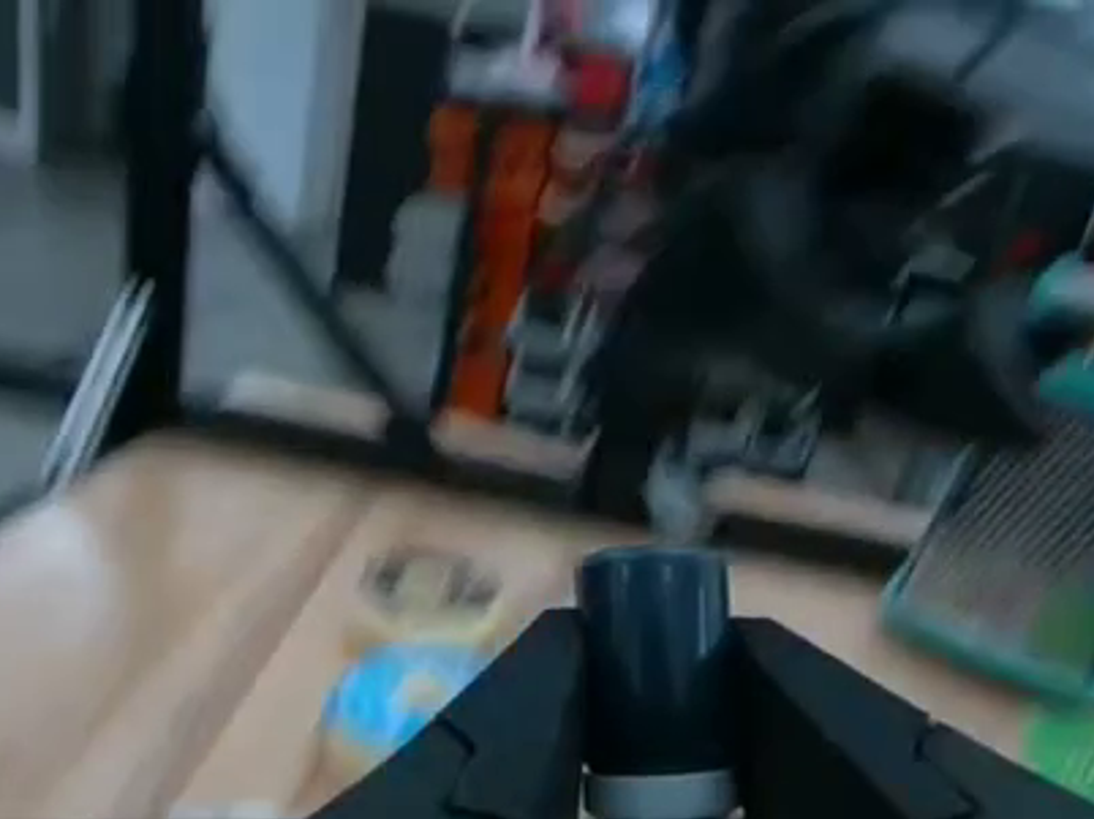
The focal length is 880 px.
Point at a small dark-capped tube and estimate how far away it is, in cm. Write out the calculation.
Position in the image: (654, 594)
Edges: (653, 550), (653, 774)
Size in pixels = 774 - 550 = 224 px
Physical size ≈ 2.4 cm
Distance from the camera = focal length · physical size / size in pixels = 880 · 2.4 / 224 = 9.4 cm
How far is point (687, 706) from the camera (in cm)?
9.6
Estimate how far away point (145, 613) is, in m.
0.456
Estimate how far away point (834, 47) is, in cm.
31.8
